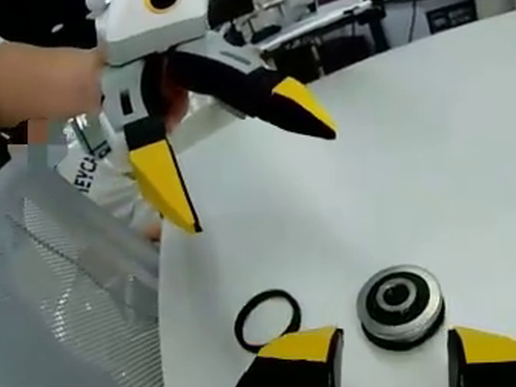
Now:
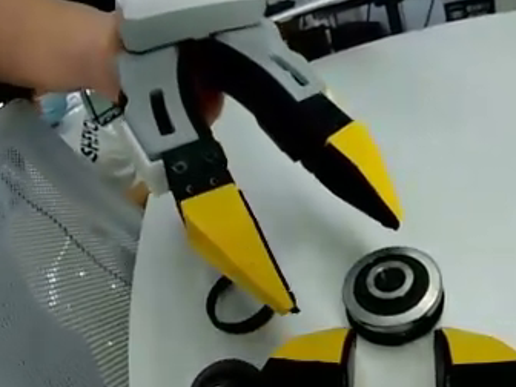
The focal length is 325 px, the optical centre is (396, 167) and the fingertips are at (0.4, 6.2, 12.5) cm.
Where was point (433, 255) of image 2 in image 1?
[431, 268]
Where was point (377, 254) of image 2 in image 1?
[384, 273]
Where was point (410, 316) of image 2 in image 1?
[415, 325]
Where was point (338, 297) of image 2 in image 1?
[353, 312]
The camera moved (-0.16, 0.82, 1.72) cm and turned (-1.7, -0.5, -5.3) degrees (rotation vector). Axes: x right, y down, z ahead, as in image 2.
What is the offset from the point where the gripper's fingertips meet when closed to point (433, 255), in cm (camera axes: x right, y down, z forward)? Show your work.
In image 1: (431, 268)
Lens distortion: small
Corrected for the turn = (431, 268) rotated by (1.7, 0.5, 5.3) degrees = (425, 261)
Shift in x = 425 - 433 = -8 px, too small to triangulate
Depth by eye ≈ 15.8 cm
Right of the camera ≈ 1.9 cm
Down from the camera ≈ 4.4 cm
Offset = (right, down, depth) - fingertips = (1.9, 4.4, 15.8) - (0.4, 6.2, 12.5) = (1.5, -1.8, 3.3) cm
Is that point where the fingertips would close? no
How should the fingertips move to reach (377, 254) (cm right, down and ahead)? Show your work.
In image 1: (384, 273)
Lens distortion: small
Corrected for the turn = (384, 273) rotated by (1.7, 0.5, 5.3) degrees = (378, 261)
Shift in y = 261 - 254 = 7 px, too small to triangulate
Depth by eye ≈ 14.1 cm
Right of the camera = (x - centre x) × depth / focal length = (377 - 396) × 14.1 / 325 = -0.8 cm
Down from the camera = (y - centre y) × depth / focal length = (254 - 167) × 14.1 / 325 = 3.8 cm
Offset = (right, down, depth) - fingertips = (-0.8, 3.8, 14.1) - (0.4, 6.2, 12.5) = (-1.2, -2.4, 1.6) cm
Is that point where the fingertips would close? no
